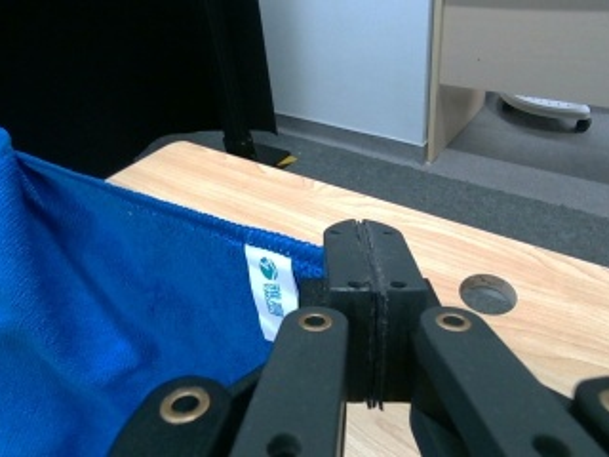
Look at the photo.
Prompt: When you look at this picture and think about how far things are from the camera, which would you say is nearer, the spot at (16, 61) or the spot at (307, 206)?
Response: The spot at (307, 206) is closer.

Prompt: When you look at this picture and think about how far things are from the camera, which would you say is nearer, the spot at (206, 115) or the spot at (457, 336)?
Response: The spot at (457, 336) is closer.

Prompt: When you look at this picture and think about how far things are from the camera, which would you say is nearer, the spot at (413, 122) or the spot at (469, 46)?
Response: The spot at (469, 46) is closer.

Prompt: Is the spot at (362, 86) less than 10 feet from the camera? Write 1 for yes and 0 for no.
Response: 1

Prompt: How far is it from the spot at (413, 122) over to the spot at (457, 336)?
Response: About 5.3 feet.

